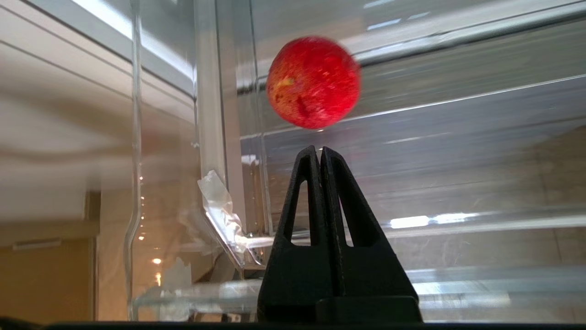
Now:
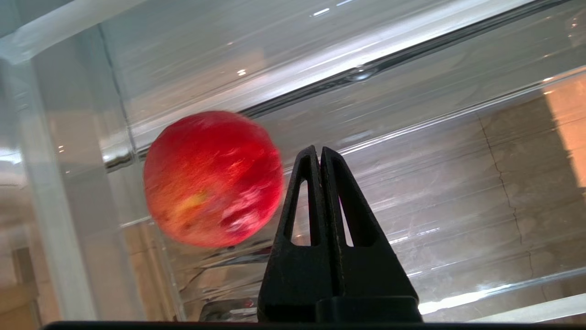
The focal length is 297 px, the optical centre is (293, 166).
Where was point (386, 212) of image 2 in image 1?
[433, 155]
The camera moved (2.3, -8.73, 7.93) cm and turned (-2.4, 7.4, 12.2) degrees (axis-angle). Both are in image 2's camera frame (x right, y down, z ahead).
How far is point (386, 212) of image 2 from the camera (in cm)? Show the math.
Same point in image 1: (433, 155)
Lens distortion: small
With the camera's turn undone = (433, 155) rotated by (2.4, -7.4, -12.2) degrees = (383, 119)
Disparity in y = 119 - 212 = -93 px
Pixels from centre = 119 - 166 = -47 px
Depth = (focal length × move down - pixels from centre × move ahead) / disparity = (297 × (-8.73) - (-47) × 7.93) / (-93) = (-2592.81 - (-372.71)) / (-93) = -2220.1 / (-93) = 23.9 cm
